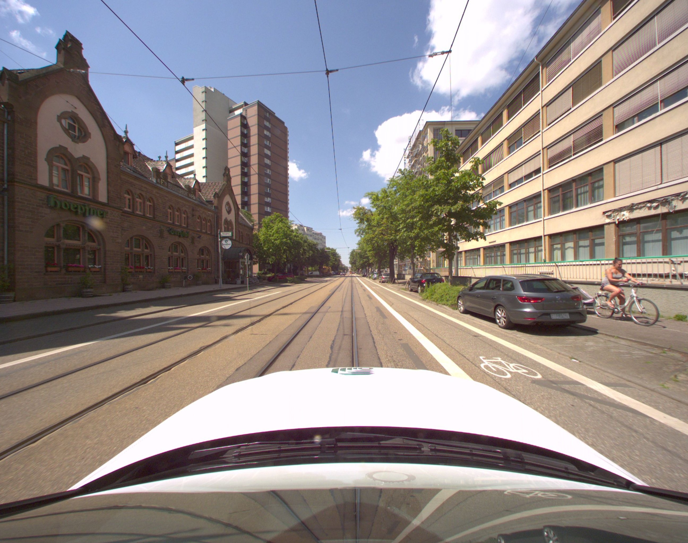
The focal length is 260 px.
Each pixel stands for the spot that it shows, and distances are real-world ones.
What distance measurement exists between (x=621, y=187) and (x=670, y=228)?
400 cm

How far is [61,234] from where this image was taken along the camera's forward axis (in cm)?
1316

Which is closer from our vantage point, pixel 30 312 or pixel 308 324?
pixel 308 324

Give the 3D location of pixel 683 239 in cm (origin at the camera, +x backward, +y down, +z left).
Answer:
(-1440, -170, -1871)

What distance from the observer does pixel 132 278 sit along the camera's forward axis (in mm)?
17635

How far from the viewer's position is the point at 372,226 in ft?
98.7

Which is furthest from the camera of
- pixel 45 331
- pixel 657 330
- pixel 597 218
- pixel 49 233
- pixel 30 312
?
pixel 597 218

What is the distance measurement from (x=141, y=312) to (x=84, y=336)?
14.6 ft

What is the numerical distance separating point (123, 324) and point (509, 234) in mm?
33526

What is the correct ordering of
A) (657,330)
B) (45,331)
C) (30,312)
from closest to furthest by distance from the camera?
(657,330) → (45,331) → (30,312)

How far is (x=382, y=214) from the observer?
70.3ft

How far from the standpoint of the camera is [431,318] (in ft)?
27.6

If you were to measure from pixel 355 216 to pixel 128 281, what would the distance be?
68.7ft

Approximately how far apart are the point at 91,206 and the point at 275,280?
90.9 ft

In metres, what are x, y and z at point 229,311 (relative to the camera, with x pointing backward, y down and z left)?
(-10.34, 1.65, 4.80)

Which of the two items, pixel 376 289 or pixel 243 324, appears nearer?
pixel 243 324

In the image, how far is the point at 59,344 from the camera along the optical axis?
5.91m

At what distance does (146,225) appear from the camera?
62.1 feet

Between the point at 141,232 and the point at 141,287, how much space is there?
384cm

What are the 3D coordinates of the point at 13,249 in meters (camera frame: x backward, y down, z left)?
(-11.28, -0.89, 14.72)

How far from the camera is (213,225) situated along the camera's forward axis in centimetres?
2811

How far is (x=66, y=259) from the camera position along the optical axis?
537 inches

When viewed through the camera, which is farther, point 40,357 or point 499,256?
point 499,256
